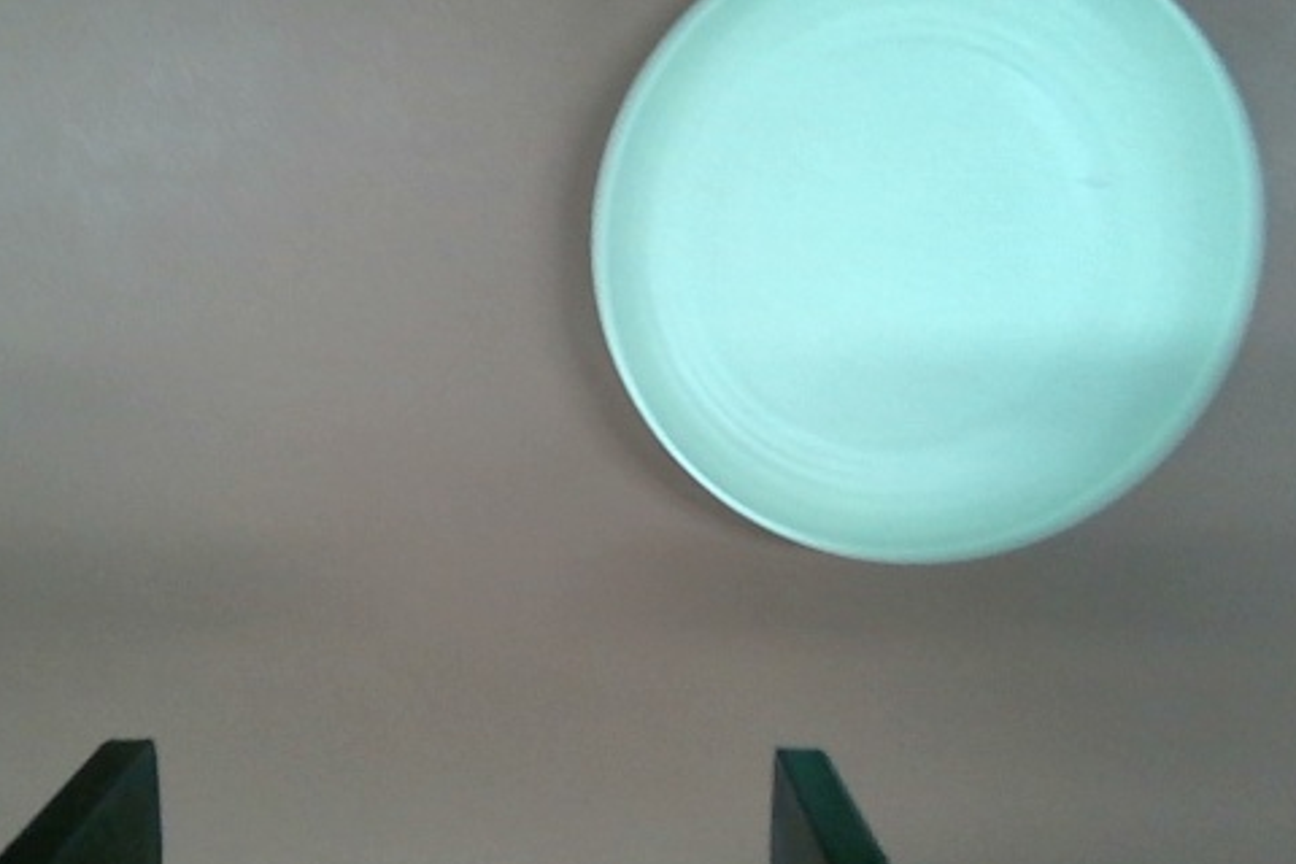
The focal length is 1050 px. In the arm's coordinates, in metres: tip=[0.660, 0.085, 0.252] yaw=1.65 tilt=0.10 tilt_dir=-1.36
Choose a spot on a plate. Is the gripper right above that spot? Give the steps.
Plate: pixel (930, 203)
Spot straight below the gripper: (574, 459)
Error right in the image ≈ 0.131 m
Error up in the image ≈ 0.098 m
Image right, in the arm's axes = (cos(yaw), sin(yaw)) = (cos(1.65), sin(1.65)) = (-0.079, 0.997)
Image up, in the arm's axes = (-sin(yaw), cos(yaw)) = (-0.997, -0.079)
Move = error right × image right + error up × image up = 0.131 × (-0.079, 0.997) + 0.098 × (-0.997, -0.079) = (-0.108, 0.123) m
Target = tip + move = (0.660, 0.085) + (-0.108, 0.123) = (0.552, 0.208) m
Length of the move = √((-0.108)² + 0.123²) = 0.164 m
Lined up (within 0.02 m)? 0.164 ≥ 0.02, so no
